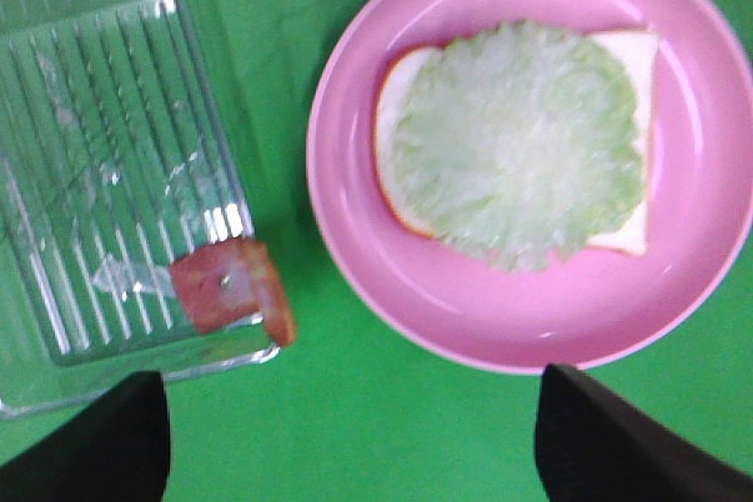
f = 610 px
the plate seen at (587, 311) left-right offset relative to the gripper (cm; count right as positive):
12.3
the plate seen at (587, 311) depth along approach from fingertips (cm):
18.0
